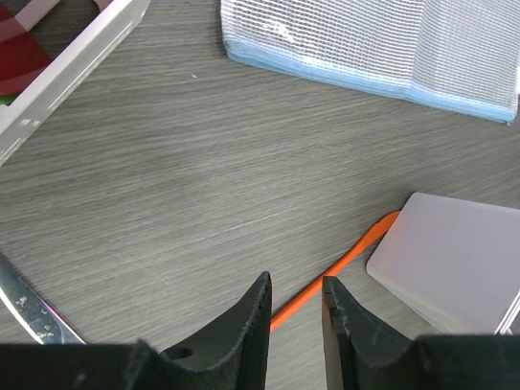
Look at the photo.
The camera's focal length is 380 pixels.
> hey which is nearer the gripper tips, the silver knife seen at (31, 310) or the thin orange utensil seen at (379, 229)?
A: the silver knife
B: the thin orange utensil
A
